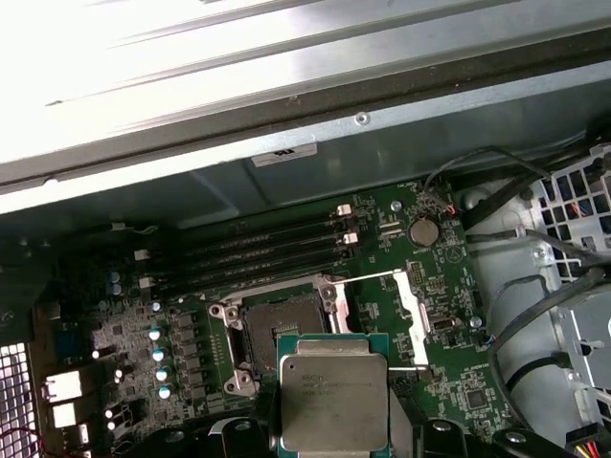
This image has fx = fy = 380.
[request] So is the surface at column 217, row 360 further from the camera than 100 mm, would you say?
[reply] Yes.
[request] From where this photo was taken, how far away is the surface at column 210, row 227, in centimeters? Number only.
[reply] 28.5
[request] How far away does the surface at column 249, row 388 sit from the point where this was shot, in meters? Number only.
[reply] 0.267
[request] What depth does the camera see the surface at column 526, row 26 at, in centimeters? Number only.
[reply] 31.6
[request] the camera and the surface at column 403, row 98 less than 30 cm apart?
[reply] Yes.
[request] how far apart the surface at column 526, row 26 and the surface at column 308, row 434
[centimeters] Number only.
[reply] 35.3
